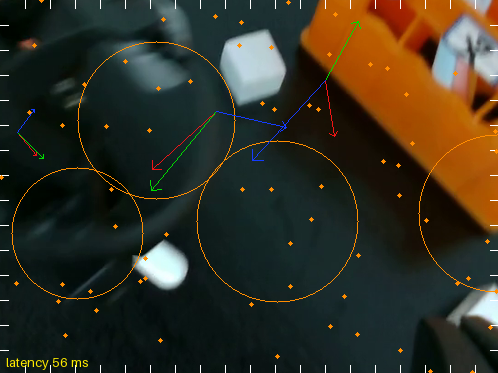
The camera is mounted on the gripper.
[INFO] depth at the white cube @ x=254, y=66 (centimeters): 38
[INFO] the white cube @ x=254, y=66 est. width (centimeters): 4
